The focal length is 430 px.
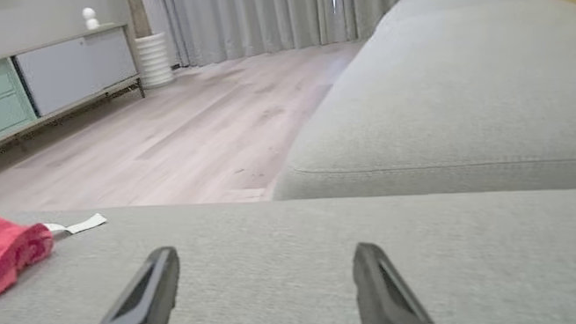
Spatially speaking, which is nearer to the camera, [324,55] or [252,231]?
[252,231]

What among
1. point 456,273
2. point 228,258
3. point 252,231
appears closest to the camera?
point 456,273

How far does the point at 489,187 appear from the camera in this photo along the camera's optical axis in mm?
453

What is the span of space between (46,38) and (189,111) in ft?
3.592

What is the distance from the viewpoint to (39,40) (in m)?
2.629

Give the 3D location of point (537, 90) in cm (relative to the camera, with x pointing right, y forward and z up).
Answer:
(28.9, 53.5, 8.1)

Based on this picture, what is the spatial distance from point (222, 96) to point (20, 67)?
104.4 centimetres

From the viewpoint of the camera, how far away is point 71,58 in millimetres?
2442

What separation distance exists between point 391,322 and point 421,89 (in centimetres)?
57.8

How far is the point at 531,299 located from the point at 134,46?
312.6cm

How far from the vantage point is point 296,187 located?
531 mm

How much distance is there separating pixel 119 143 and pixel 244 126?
0.634 meters

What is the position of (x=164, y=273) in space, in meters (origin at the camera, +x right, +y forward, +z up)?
(-0.029, 0.096, -0.026)

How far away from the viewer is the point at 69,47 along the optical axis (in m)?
2.436

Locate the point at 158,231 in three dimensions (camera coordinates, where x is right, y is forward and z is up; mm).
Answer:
(-108, 349, -57)

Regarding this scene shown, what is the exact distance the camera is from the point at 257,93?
2.497 meters

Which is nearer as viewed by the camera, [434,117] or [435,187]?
[435,187]

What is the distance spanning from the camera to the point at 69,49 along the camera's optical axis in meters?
2.435

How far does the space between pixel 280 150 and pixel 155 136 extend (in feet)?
2.560

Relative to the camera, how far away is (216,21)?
3.823 m

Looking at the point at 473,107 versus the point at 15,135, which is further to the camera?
the point at 15,135

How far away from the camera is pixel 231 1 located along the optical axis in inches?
146.86

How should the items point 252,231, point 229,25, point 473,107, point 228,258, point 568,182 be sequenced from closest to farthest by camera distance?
point 228,258
point 252,231
point 568,182
point 473,107
point 229,25
